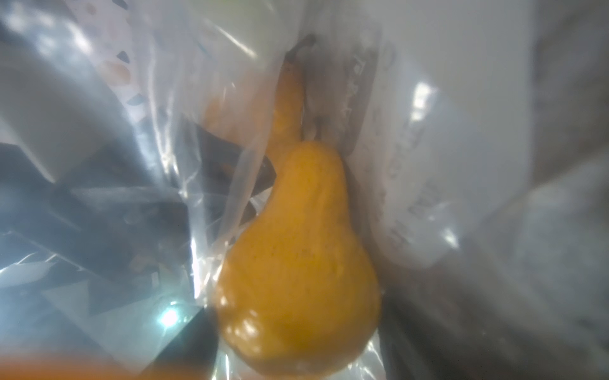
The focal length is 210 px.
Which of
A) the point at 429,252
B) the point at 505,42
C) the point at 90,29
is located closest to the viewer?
the point at 505,42

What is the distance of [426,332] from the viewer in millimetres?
72

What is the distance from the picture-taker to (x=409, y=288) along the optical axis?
76 mm

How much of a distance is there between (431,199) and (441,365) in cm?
4.4

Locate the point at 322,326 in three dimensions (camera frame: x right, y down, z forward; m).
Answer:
(0.007, 0.039, 0.065)

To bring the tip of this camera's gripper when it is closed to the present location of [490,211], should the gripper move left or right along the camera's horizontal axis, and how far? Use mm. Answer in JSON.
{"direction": "right", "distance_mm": 40}

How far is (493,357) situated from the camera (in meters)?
0.051

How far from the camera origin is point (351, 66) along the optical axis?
81 mm

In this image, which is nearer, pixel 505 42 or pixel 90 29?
pixel 505 42

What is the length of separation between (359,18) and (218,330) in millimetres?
113

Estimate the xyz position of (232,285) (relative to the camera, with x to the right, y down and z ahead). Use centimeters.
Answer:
(-2.3, 3.0, 7.1)

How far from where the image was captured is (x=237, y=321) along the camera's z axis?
68 mm

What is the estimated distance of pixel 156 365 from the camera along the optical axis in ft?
0.200

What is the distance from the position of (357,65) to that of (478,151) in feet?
0.165

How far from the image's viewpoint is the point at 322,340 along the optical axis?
6.5 cm

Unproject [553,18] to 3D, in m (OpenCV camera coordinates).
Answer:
(0.037, -0.023, 0.031)

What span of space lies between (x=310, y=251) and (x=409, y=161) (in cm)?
4.1

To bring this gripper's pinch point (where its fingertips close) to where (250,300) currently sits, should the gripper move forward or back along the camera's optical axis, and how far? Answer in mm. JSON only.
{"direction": "back", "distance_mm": 28}

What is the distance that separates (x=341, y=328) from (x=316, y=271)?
18 millimetres

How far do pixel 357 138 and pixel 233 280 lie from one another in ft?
0.224

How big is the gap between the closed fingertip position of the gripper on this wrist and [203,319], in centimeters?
4.0

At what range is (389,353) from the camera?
0.084m

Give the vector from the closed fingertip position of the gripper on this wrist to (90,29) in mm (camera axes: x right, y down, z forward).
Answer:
(-395, -330, 305)

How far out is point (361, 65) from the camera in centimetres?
7.5

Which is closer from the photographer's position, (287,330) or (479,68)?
(479,68)

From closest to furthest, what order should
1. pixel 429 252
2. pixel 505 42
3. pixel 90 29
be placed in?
1. pixel 505 42
2. pixel 429 252
3. pixel 90 29

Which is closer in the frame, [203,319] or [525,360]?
[525,360]
